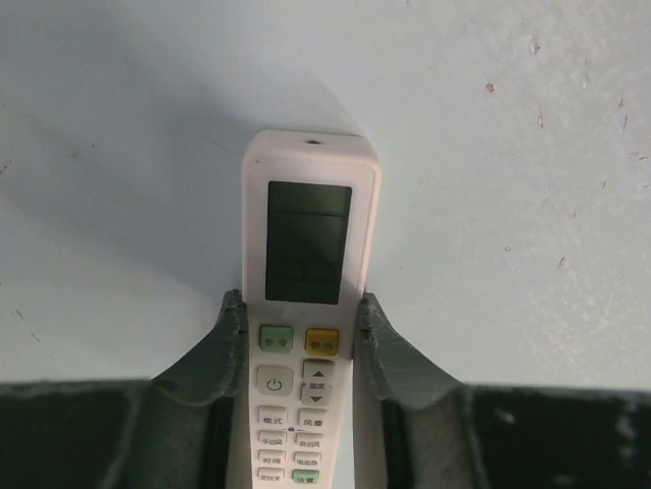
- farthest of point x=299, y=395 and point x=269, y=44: point x=299, y=395
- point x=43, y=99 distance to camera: 11.8 cm
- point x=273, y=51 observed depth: 11.3 cm
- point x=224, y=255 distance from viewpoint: 14.4 cm
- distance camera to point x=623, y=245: 14.5 cm
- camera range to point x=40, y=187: 13.1 cm
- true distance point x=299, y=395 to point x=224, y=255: 5.2 cm
